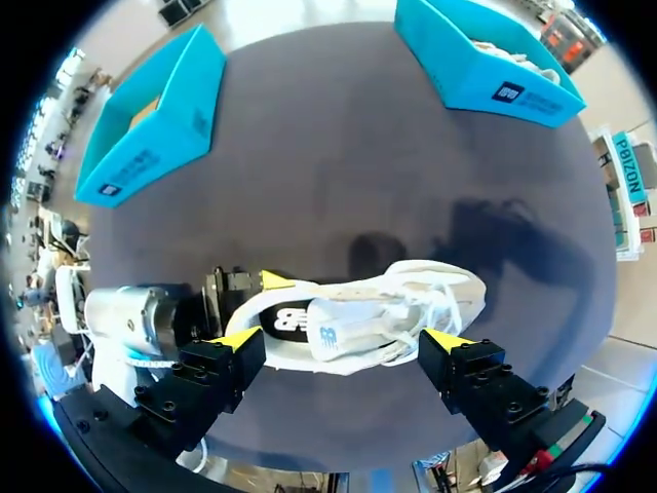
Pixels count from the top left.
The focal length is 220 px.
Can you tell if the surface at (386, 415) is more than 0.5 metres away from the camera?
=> No.
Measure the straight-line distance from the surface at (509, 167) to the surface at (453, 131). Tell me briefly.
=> Approximately 0.120 metres.
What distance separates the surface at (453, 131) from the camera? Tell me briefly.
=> It's roughly 0.274 metres from the lens.
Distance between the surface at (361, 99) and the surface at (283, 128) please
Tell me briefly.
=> Close to 0.133 metres.
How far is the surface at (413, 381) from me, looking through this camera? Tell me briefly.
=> 0.266 metres.
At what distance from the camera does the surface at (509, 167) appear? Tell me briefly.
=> 0.269 metres, roughly.
